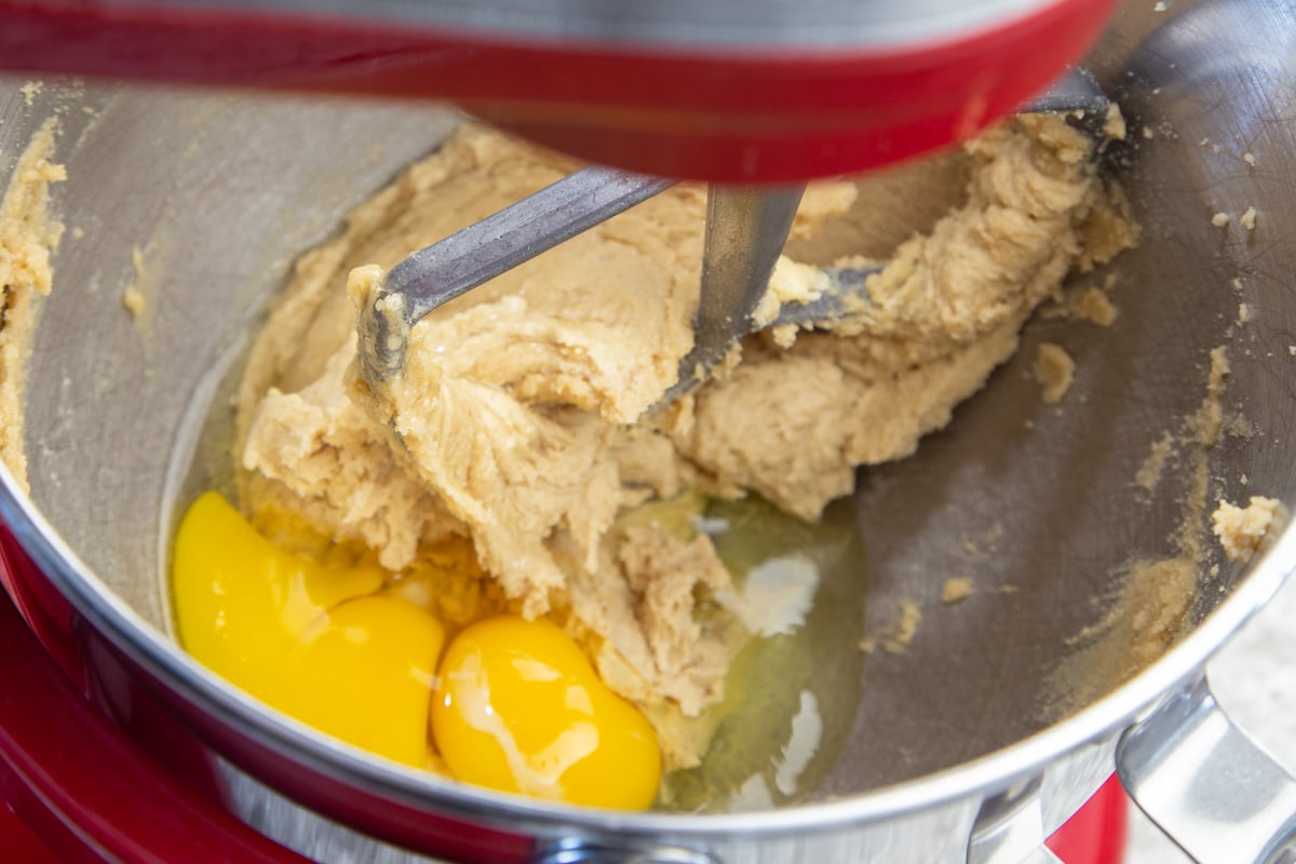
**Question:** Can you measure the spot at pixel (979, 73) to the cookie dough at (615, 350) in millimetres? Leave out the unit.
**Answer:** 125

**Question:** The cookie dough at (615, 350) and the spot at pixel (979, 73): which is further from the camera?
**Answer:** cookie dough at (615, 350)

**Question:** farther from camera: the spot at pixel (94, 524) or the spot at pixel (601, 98)?
**Answer:** spot at pixel (94, 524)

